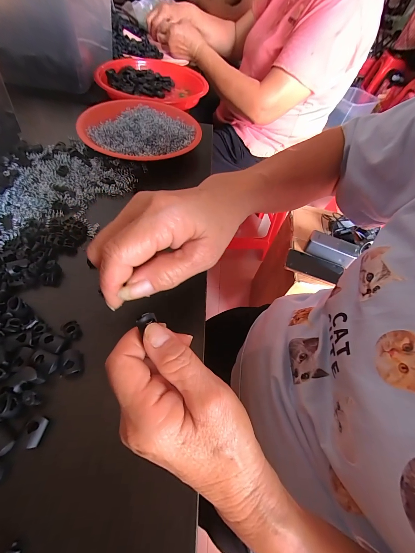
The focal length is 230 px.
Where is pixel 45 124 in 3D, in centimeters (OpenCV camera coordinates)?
(-29.6, -27.8, 42.2)

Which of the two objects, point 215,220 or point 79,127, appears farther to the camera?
point 79,127

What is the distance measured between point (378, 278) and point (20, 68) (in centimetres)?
73.4

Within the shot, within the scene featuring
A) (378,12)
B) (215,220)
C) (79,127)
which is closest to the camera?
(215,220)

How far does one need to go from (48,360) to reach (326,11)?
0.86 metres

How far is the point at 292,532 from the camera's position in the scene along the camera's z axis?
0.421ft

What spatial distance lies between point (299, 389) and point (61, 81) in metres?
0.72

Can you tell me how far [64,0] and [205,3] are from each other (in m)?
1.25

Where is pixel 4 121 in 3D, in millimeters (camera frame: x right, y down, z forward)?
(-292, -223, 332)

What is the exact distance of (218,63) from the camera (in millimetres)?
627

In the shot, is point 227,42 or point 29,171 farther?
point 227,42

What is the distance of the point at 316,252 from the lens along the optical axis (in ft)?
2.14

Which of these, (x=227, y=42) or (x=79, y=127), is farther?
(x=227, y=42)

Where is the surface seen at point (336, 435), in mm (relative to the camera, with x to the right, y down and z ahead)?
(111, 137, 199)

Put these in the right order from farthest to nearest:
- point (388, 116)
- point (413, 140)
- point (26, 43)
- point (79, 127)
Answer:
1. point (26, 43)
2. point (79, 127)
3. point (388, 116)
4. point (413, 140)

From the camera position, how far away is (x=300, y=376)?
236 mm

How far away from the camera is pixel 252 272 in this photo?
117.9 centimetres

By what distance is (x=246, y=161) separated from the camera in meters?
0.79

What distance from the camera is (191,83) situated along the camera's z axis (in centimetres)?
56.4

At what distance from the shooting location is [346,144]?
0.27 m

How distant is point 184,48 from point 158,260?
2.632 feet

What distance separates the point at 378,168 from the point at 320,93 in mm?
579

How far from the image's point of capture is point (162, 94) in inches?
20.40
